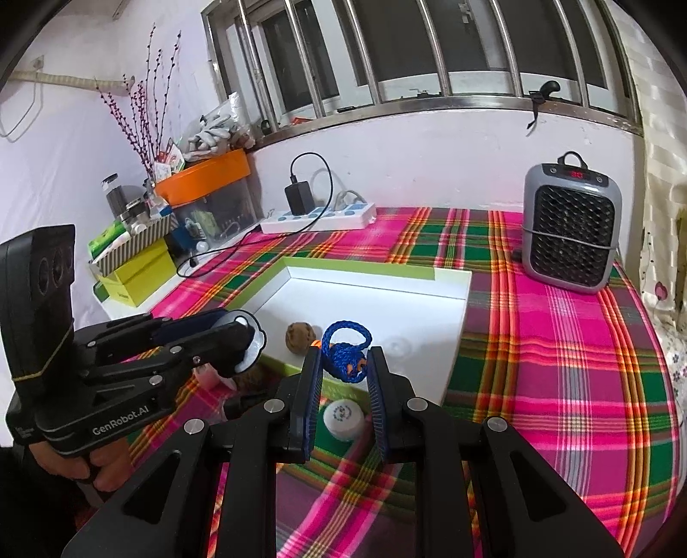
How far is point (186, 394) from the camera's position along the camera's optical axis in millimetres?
226

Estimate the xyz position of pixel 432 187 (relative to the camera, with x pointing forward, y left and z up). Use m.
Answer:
(0.473, -0.178, 0.198)

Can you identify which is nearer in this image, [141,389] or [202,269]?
[141,389]

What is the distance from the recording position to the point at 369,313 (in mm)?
271

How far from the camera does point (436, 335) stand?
0.735 ft

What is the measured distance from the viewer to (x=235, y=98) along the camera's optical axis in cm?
51.7

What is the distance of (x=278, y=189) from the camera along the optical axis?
2.146ft

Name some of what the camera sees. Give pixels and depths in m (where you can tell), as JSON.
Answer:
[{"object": "small heater", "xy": [571, 227]}, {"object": "white wall", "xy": [429, 171], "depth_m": 0.457}, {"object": "table", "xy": [558, 343], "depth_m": 0.173}]

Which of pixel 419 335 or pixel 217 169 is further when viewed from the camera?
pixel 217 169

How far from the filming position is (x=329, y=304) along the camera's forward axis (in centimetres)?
30.0

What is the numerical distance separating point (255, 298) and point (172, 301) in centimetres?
23.3

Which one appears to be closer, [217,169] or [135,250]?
[135,250]

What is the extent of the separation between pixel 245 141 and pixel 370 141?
1.061 feet

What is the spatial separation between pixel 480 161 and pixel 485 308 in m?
0.316

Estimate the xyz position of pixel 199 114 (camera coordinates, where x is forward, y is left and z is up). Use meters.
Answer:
(0.597, 0.440, 0.535)

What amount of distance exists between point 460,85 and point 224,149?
541 millimetres

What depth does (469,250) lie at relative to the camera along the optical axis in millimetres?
332

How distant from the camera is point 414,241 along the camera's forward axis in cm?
38.3
